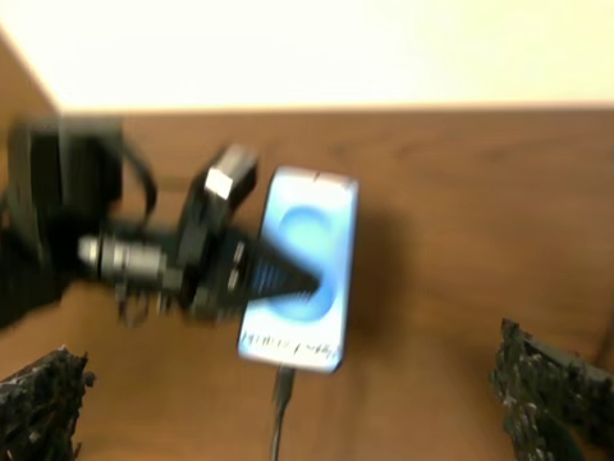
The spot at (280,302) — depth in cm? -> Approx. 30.4 cm
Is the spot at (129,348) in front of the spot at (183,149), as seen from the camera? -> Yes
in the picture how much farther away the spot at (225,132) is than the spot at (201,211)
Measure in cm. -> Approx. 41.6 cm
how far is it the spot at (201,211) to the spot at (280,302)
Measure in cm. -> Approx. 8.7 cm
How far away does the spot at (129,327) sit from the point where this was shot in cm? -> Approx. 47.3 cm
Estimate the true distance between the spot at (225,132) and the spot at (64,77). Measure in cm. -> Approx. 41.0 cm
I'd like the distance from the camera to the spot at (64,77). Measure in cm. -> Approx. 81.5 cm
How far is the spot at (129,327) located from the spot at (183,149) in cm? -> Approx. 33.5 cm
